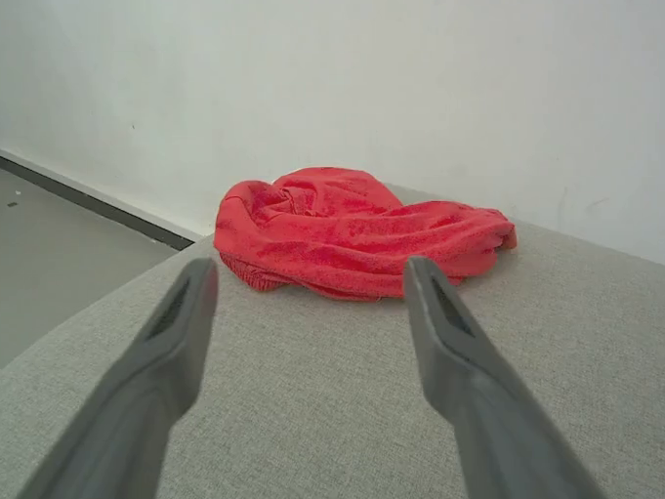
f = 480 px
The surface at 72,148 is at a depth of 1091 millimetres.
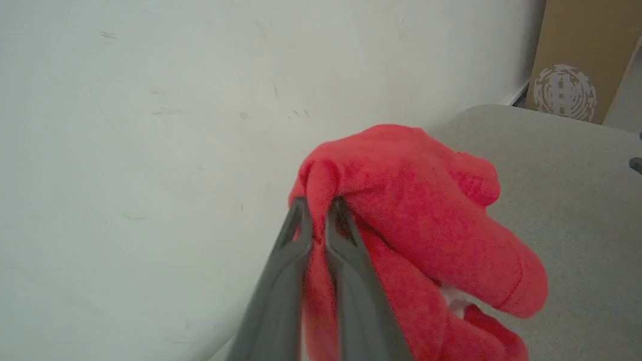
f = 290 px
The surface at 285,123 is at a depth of 475 millimetres.
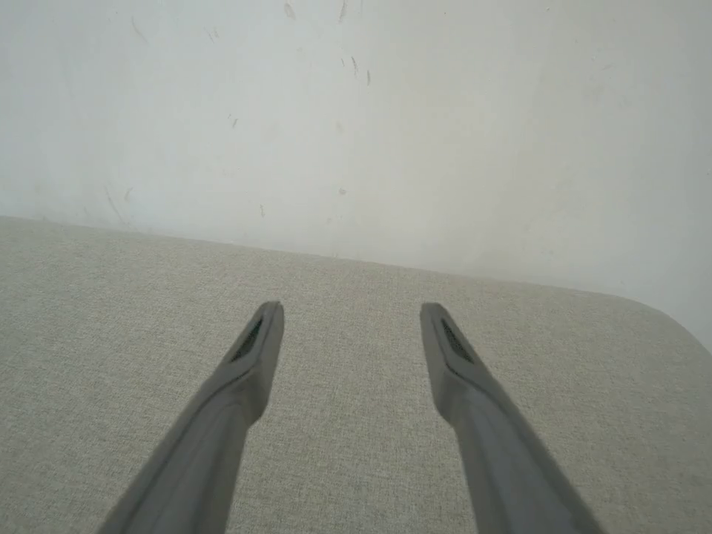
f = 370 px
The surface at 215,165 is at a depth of 527 millimetres.
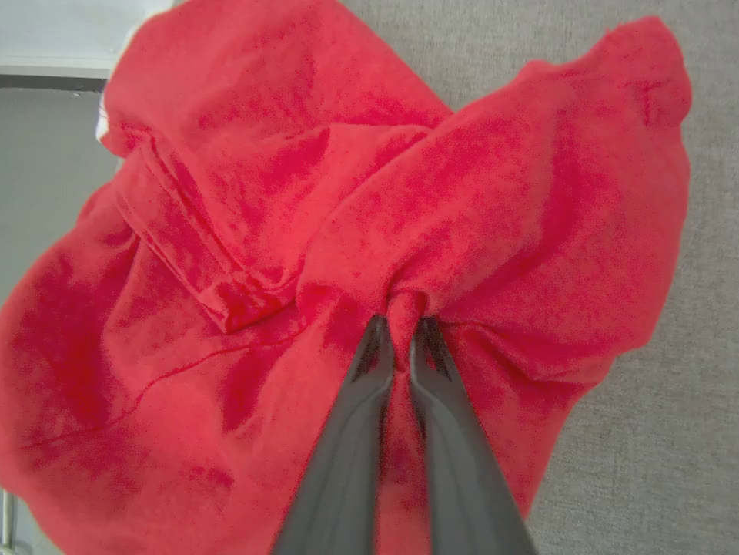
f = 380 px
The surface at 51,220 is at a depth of 711 millimetres.
